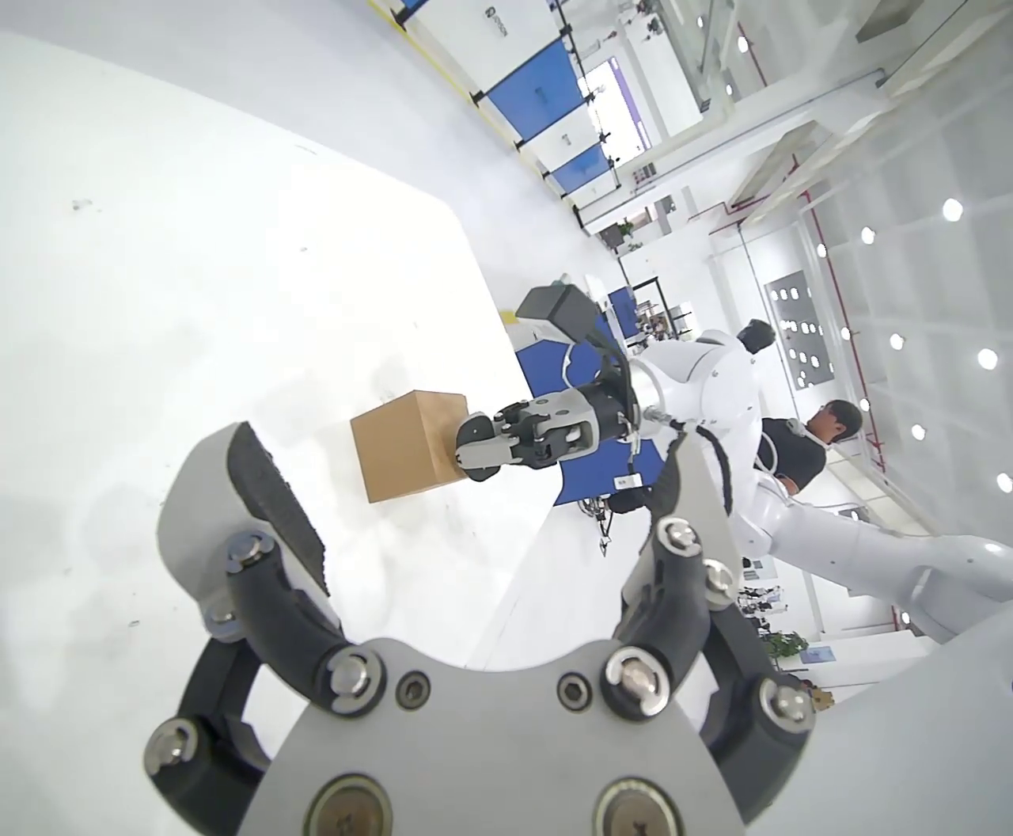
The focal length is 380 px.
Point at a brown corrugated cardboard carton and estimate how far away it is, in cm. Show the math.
Location: (406, 445)
Opposite edges: (404, 395), (426, 489)
Span in pixels = sqrt((426 - 404)^2 + (489 - 395)^2) = 97 px
True span: about 8.2 cm
Distance from the camera = focal length * true span / span in pixels = 380 * 8.2 / 97 = 32.1 cm
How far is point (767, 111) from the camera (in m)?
4.582
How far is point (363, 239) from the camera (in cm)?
46.1
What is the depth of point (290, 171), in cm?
38.9
